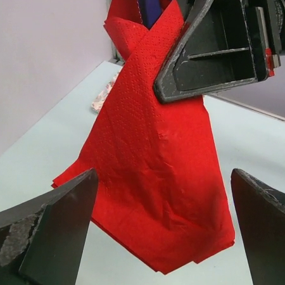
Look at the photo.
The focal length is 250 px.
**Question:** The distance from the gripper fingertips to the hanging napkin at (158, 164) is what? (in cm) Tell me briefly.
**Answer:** Close to 1.0 cm.

